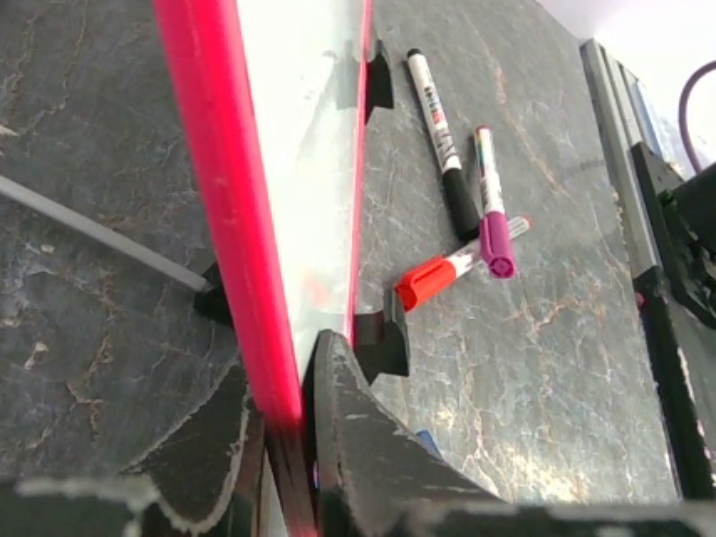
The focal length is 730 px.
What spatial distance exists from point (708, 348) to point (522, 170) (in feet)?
0.570

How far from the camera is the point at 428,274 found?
30.2 centimetres

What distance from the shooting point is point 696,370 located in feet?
1.516

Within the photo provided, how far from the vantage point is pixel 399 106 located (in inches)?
15.61

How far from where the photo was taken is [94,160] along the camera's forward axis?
228 mm

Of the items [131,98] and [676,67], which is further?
[676,67]

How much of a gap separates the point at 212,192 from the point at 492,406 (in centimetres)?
24.5

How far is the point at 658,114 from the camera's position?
785mm

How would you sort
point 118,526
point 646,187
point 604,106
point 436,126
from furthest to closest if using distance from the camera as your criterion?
point 604,106
point 646,187
point 436,126
point 118,526

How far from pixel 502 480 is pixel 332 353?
0.173m

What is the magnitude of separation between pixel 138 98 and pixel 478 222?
0.175m

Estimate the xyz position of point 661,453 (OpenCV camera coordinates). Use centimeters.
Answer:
(15.0, 9.2, 37.3)

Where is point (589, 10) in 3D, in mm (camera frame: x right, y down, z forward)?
(246, -276, 791)

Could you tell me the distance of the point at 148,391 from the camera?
0.643ft

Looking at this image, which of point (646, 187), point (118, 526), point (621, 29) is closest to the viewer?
point (118, 526)

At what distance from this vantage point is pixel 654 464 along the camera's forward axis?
14.26 inches

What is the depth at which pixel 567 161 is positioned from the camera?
20.76 inches

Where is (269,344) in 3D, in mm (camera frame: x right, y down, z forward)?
(-11, 9, 90)

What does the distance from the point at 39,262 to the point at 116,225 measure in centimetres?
3.1

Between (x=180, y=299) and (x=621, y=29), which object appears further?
(x=621, y=29)

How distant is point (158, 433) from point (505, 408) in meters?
0.161

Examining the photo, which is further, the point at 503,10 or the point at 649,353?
the point at 503,10

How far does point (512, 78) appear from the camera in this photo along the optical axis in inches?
21.76
